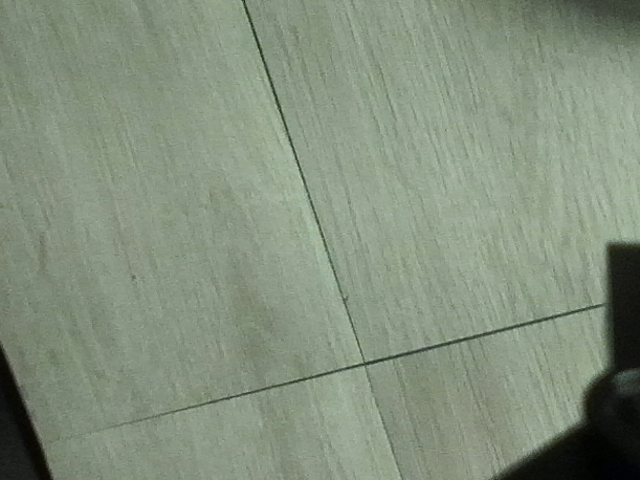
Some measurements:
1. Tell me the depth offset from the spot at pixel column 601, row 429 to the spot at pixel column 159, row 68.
About 15.4 in
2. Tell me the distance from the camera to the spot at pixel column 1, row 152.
About 20.7 in
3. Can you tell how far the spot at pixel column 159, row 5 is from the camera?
About 19.1 in
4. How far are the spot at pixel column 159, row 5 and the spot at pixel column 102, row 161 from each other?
About 2.8 in
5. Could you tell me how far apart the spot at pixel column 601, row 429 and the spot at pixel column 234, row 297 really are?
About 16.2 in
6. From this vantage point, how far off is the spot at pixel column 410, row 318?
About 19.0 in
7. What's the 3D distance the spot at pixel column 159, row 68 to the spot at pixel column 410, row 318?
About 5.8 in
